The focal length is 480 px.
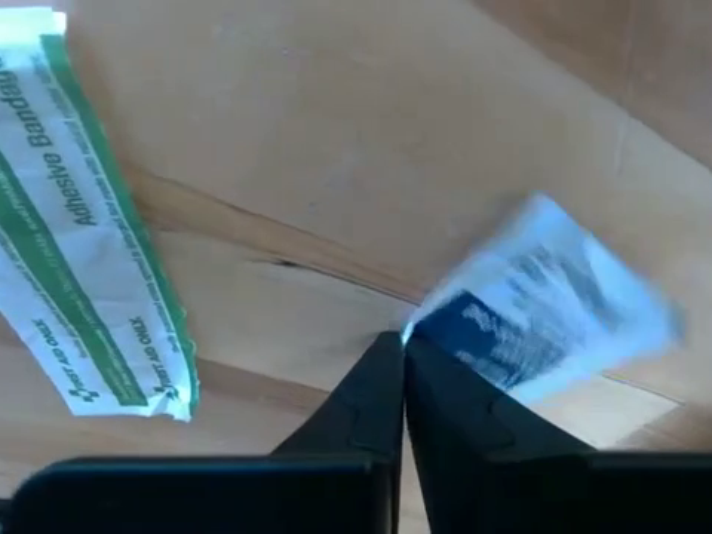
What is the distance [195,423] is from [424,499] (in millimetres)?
78

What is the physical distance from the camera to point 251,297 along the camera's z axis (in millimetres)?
104

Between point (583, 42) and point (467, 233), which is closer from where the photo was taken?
point (583, 42)

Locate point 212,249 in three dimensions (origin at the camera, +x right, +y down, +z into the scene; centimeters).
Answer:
(-2.8, -0.3, 9.5)

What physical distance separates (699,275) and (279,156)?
0.10 metres

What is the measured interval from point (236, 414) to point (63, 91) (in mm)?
94

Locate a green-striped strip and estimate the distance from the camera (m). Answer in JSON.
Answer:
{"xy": [42, 208], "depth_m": 0.085}

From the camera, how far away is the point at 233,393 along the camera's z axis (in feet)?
0.42

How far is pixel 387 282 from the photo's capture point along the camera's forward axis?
0.10 metres

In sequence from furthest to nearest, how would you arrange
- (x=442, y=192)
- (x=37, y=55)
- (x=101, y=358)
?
(x=101, y=358) > (x=442, y=192) > (x=37, y=55)

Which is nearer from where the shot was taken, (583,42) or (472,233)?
(583,42)

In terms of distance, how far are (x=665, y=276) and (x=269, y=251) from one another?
9.0 centimetres

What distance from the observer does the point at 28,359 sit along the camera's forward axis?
115 millimetres

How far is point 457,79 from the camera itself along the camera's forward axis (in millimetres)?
75

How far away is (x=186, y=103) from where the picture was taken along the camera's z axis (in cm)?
7.5

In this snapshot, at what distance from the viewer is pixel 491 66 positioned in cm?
7.4

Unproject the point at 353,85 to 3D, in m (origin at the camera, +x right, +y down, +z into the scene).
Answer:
(0.000, -0.028, 0.075)

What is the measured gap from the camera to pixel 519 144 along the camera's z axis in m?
0.08
